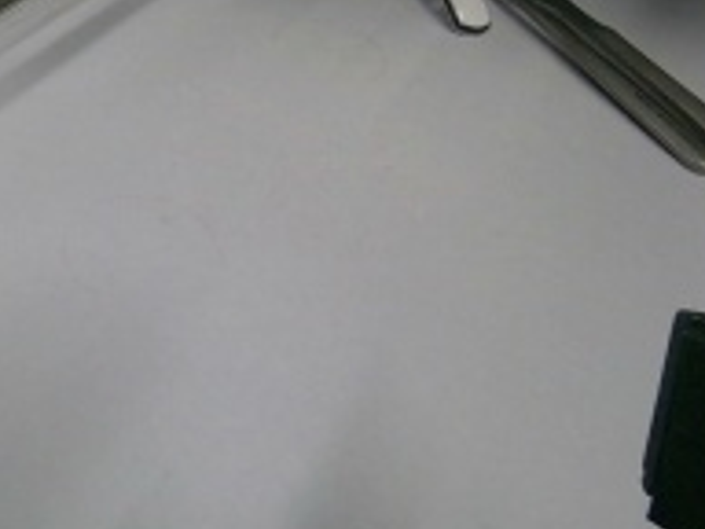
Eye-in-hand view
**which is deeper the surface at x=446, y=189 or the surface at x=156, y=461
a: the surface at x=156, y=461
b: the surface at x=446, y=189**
b

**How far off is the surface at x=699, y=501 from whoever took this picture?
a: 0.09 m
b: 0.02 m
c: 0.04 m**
a

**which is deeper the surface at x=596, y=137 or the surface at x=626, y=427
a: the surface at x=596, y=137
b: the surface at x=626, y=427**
a

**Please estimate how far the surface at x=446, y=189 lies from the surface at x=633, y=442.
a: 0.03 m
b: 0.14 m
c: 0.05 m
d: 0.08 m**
d

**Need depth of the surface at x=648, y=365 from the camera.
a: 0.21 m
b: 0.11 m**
a

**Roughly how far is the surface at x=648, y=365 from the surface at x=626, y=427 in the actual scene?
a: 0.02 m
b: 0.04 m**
a

